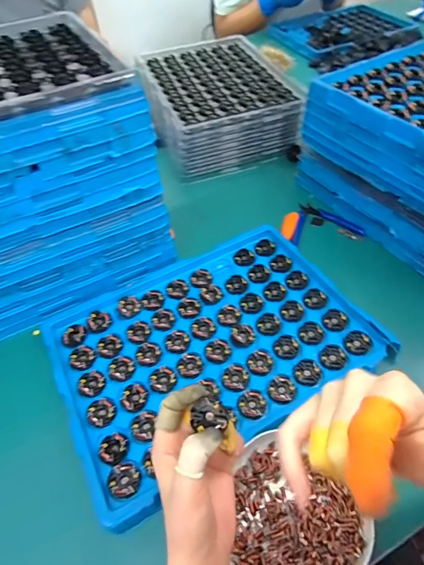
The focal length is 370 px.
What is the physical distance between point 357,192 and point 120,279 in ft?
1.26

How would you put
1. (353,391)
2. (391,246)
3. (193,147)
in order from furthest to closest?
(193,147), (391,246), (353,391)

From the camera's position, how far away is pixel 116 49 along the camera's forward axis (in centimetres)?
172.3

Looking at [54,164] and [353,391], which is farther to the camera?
[54,164]

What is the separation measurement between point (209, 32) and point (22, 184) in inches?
60.03

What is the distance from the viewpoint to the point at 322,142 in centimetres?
57.8

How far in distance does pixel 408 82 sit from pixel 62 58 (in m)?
0.49

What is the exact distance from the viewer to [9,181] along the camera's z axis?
376 mm

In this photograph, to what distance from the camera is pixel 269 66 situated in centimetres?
80.2

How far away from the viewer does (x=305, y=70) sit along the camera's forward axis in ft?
3.33

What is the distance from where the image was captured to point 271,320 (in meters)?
0.48

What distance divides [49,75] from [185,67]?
510mm

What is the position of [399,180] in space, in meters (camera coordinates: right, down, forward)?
(0.251, -0.136, 0.490)

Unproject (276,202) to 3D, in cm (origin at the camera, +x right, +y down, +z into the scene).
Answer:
(14.8, -18.4, 84.2)

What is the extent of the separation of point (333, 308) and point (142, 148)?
1.025 feet

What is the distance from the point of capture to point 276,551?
324 mm

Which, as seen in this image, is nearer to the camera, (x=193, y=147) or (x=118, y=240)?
(x=118, y=240)

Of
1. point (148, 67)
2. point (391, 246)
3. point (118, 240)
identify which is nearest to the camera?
point (118, 240)

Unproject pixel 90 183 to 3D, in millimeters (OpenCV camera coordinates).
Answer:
(-138, -112, 418)

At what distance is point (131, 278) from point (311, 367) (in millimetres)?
278

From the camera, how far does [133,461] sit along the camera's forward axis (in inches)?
14.77

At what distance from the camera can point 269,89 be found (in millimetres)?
736

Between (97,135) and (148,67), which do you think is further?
(148,67)
